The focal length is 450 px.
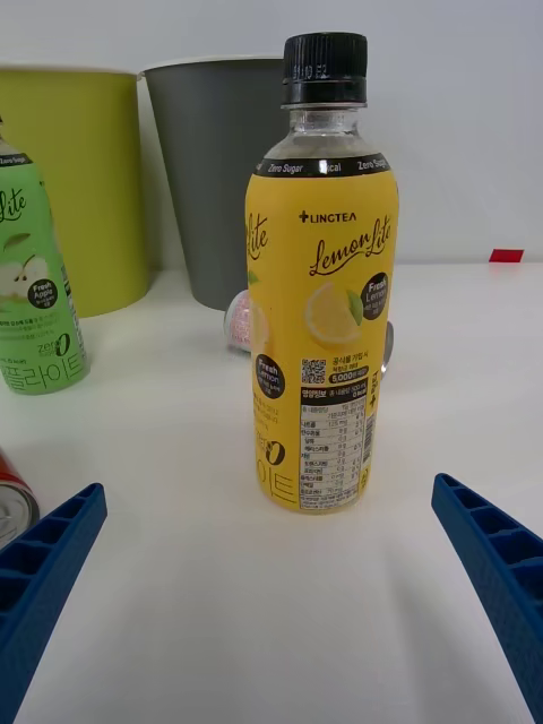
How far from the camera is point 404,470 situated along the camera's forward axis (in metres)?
0.261

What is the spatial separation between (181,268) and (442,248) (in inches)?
14.35

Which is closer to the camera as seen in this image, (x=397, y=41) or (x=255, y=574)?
(x=255, y=574)

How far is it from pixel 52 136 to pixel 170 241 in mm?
221

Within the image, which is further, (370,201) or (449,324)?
(449,324)

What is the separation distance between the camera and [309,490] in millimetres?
222

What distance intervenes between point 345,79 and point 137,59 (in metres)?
0.448

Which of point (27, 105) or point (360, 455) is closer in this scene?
point (360, 455)

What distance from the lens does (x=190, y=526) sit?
9.00 inches

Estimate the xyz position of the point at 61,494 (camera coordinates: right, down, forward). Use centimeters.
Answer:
(-11.8, 7.5, 25.0)

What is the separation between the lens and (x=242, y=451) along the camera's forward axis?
280 millimetres

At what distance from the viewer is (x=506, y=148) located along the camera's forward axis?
1.798 feet

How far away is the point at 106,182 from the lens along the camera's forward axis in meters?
0.434

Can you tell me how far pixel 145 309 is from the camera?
0.496 meters

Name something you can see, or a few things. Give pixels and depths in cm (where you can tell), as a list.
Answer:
- green bottle [34, 306]: 31.3 cm
- light green bin [79, 182]: 41.5 cm
- red can [10, 499]
- pink can [243, 322]
- yellow-orange bottle [322, 327]: 17.7 cm

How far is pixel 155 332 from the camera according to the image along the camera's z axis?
1.453ft

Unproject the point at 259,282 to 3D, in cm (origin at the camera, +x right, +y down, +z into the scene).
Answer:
(-0.4, -3.3, 18.2)

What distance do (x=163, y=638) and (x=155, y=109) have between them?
0.427 metres
